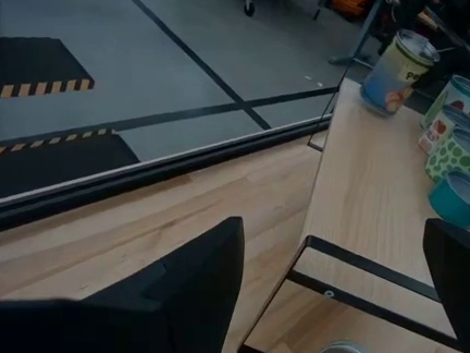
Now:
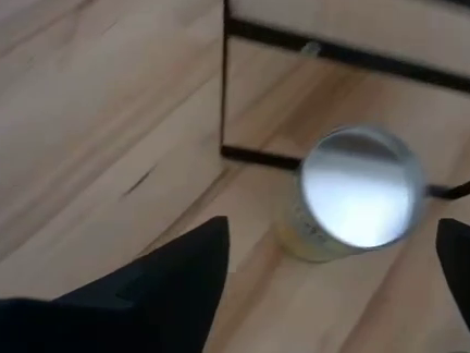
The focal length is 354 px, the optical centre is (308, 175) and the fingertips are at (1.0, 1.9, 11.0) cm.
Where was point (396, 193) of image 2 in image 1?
out of view
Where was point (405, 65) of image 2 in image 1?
[379, 310]
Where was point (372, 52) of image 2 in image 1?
[361, 302]
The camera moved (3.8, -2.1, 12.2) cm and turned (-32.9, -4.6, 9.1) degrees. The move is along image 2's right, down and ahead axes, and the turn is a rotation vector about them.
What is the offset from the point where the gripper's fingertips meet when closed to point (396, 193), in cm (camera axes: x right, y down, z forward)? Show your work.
Same point in image 1: out of view, so can't triangulate
Depth by eye: about 19.0 cm
Right of the camera = (x - centre x) * depth / focal length = (396 - 308) * 19.0 / 354 = 4.7 cm
Down from the camera = (y - centre y) * depth / focal length = (193 - 175) * 19.0 / 354 = 1.0 cm
From the fingertips = (right, down, depth) - fingertips = (4.7, 1.0, 19.0) - (1.0, 1.9, 11.0) = (3.7, -0.9, 8.0) cm
Would closing now pinch that exact spot? no
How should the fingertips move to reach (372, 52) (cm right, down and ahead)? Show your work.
Same point in image 1: (361, 302)
Lens distortion: small
Without the rotation = (361, 302) rotated by (32.9, 4.6, -9.1) degrees = (392, 81)
Disparity in y = 81 - 52 = 29 px
Pixels from centre = 81 - 175 = -94 px
Depth = (focal length * move down - pixels from centre * move ahead) / disparity = (354 * (-2.1) - (-94) * 12.2) / 29 = (-743.4 - (-1146.8)) / 29 = 403.4 / 29 = 13.9 cm
Right of the camera = (x - centre x) * depth / focal length = (372 - 308) * 13.9 / 354 = 2.5 cm
Down from the camera = (y - centre y) * depth / focal length = (52 - 175) * 13.9 / 354 = -4.8 cm
From the fingertips = (right, down, depth) - fingertips = (2.5, -4.8, 13.9) - (1.0, 1.9, 11.0) = (1.5, -6.7, 2.9) cm
Would closing now pinch that exact spot? no
